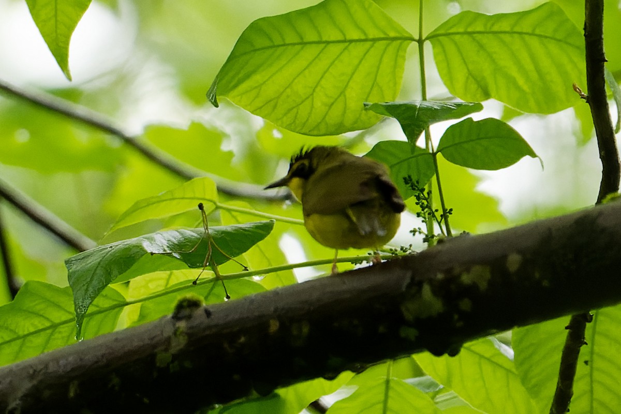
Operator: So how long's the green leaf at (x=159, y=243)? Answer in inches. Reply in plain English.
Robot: It's 3.9 inches long.
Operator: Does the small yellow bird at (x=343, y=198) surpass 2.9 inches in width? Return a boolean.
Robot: false
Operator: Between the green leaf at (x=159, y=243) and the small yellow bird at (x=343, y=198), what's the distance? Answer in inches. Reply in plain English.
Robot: Around 4.4 inches.
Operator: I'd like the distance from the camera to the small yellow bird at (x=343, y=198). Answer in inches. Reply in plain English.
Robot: It's about 23.1 inches away.
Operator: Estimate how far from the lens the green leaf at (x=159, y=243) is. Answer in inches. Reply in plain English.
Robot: 20.5 inches or so.
